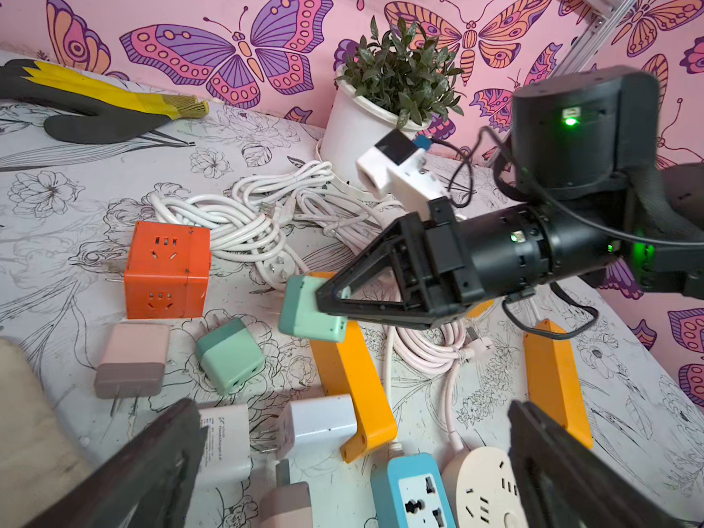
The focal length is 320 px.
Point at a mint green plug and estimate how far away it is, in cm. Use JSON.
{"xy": [227, 352], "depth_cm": 26.5}
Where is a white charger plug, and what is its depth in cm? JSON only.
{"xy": [316, 424], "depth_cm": 23.4}
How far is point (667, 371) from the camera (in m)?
0.608
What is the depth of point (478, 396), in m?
0.369
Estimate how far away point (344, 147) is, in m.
0.508
